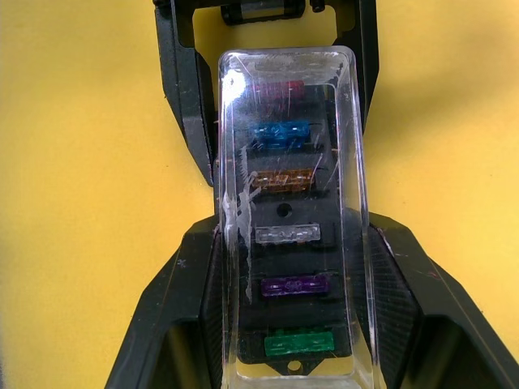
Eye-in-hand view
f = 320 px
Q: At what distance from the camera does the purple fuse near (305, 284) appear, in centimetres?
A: 8.6 cm, roughly.
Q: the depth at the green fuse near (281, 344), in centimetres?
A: Its depth is about 8.3 cm.
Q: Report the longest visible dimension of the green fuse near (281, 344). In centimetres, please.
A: Somewhere around 1.8 cm.
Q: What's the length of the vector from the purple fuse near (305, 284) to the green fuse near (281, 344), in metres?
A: Close to 0.017 m.
